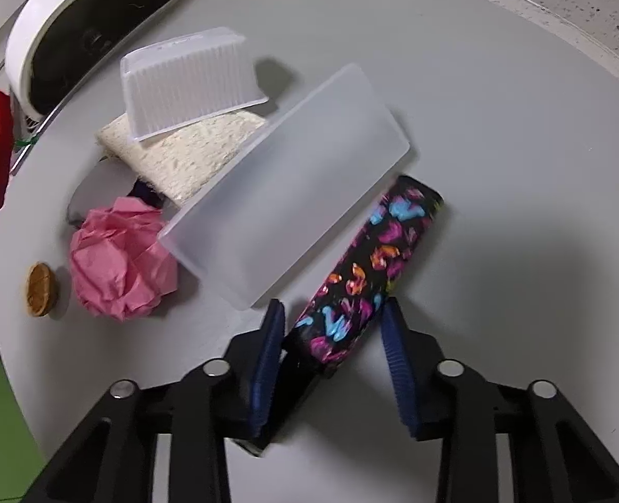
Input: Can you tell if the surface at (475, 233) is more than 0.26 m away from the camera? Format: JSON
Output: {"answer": false}
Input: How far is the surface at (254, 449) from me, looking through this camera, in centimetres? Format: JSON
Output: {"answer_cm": 11.8}
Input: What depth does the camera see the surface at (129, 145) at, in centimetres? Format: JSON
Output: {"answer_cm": 15.0}
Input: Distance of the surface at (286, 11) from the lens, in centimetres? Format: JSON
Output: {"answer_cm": 20.0}
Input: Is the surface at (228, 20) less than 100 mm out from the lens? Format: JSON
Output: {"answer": false}
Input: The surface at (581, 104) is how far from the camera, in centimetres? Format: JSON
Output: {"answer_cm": 13.2}
